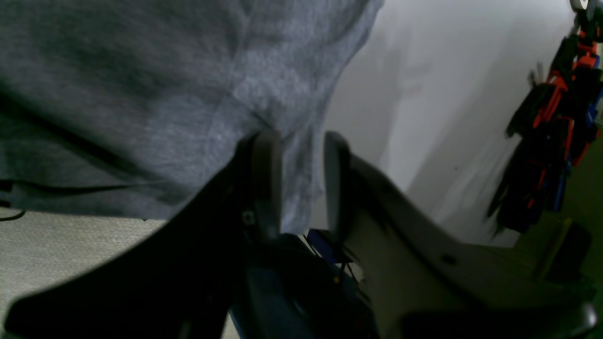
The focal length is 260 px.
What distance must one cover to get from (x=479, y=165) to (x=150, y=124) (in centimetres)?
48.5

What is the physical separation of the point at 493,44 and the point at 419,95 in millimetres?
146

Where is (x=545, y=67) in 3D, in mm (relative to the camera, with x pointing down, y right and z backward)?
(-172, 409, -428)

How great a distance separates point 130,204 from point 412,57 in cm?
28.4

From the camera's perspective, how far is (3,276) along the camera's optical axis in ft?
2.440

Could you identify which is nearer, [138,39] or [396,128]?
[138,39]

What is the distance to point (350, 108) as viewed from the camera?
246 mm

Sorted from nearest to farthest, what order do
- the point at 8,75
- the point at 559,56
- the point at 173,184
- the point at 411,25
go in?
the point at 8,75 < the point at 173,184 < the point at 411,25 < the point at 559,56

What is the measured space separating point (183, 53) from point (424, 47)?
0.786 feet

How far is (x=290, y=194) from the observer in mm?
232

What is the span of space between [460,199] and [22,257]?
1169 mm

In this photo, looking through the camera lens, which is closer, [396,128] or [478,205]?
[396,128]

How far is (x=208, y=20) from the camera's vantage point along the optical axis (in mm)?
154

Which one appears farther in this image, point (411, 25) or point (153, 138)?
point (411, 25)

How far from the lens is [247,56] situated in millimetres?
172

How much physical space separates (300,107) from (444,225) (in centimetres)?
37.9

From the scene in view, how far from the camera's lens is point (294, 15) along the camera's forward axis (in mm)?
180

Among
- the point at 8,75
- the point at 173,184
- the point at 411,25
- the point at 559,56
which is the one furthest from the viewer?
the point at 559,56

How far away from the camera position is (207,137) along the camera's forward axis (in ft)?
0.592

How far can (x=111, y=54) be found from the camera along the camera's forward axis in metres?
0.136

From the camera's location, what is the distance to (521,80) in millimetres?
402

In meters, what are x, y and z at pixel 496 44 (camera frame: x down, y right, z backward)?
(-0.166, 0.257, -0.339)

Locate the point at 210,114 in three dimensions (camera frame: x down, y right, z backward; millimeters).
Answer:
(-37, -62, -175)
